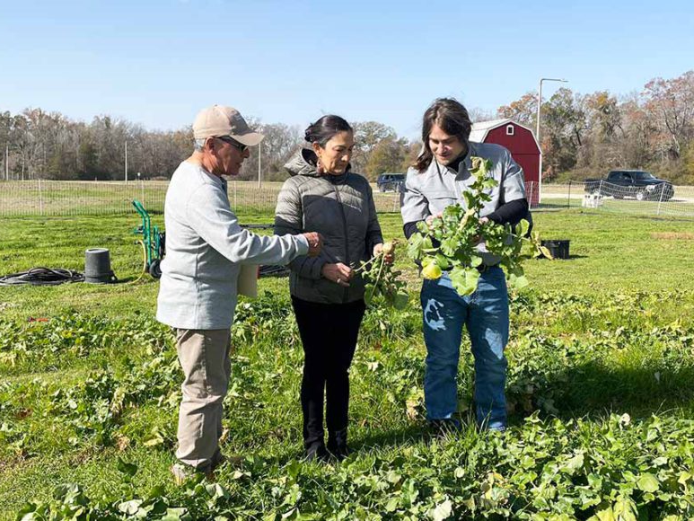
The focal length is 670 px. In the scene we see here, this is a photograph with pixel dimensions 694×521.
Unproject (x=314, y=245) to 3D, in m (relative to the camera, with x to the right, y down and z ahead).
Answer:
(-0.16, -0.07, 3.25)

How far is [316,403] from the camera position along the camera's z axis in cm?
356

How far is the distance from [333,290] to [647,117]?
69914mm

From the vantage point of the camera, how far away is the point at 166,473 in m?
3.52

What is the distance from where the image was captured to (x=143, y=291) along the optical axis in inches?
363

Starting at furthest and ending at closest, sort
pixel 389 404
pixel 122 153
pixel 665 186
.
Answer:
pixel 122 153
pixel 665 186
pixel 389 404

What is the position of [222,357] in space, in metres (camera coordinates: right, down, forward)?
(-0.59, 0.46, 3.18)

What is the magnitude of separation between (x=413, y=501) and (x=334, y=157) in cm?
163

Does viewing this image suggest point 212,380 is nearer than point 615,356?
Yes

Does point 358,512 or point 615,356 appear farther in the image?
point 615,356

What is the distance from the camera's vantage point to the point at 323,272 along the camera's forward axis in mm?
3305

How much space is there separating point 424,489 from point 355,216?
4.54 feet

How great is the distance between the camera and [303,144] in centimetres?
347

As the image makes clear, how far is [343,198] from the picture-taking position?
3.42 m

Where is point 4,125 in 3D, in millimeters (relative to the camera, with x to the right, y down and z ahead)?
(-31330, -12386, 62208)

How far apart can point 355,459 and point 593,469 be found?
1.16m

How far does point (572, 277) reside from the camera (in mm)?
10322

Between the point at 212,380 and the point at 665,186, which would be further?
the point at 665,186

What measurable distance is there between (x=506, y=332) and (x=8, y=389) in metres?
3.45

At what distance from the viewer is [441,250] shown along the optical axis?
3.37m

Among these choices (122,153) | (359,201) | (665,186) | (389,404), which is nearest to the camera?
(359,201)

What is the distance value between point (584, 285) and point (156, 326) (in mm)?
6091

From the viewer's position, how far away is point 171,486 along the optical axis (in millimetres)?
3319
